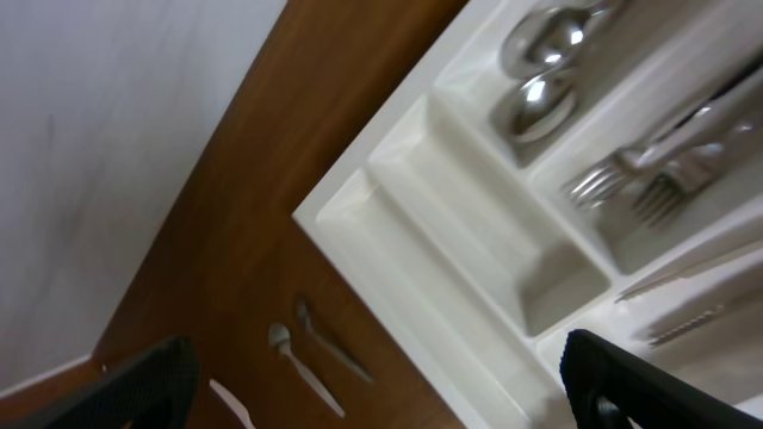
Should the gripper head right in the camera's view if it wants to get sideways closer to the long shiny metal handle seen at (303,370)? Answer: no
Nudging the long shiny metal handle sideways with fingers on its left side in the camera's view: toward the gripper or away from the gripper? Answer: toward the gripper
